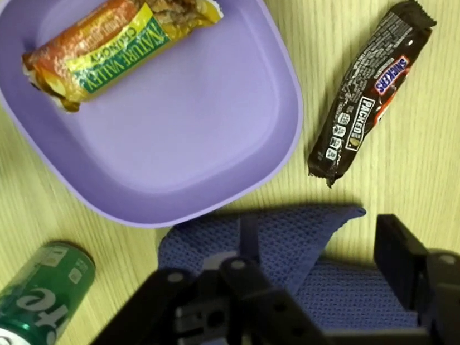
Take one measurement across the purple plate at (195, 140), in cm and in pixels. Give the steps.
True size ≈ 19.4 cm
Edge pixels: (9, 114), (303, 114)
Size in pixels = 303 - 9 = 294 px
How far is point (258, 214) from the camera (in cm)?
32.9
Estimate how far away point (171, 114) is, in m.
0.301
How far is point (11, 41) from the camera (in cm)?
26.7
